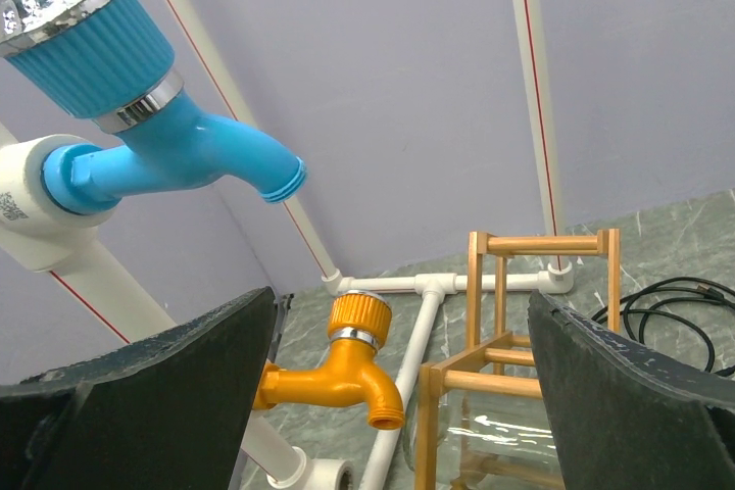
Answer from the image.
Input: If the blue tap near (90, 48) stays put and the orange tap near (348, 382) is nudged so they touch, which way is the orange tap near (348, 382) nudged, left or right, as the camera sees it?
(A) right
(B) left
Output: B
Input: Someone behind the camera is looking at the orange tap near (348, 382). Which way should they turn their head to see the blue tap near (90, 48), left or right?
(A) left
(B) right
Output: A
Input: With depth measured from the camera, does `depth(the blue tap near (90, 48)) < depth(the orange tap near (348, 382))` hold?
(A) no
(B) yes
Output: B
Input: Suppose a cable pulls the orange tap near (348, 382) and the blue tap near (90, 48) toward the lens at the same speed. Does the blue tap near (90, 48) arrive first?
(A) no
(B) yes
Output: B
